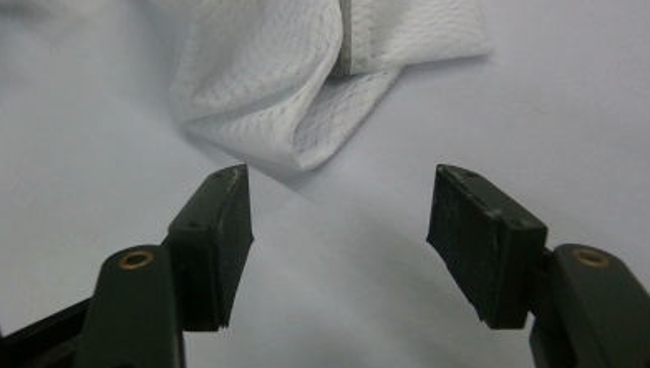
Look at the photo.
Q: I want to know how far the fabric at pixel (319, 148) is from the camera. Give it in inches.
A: Approximately 6.4 in.
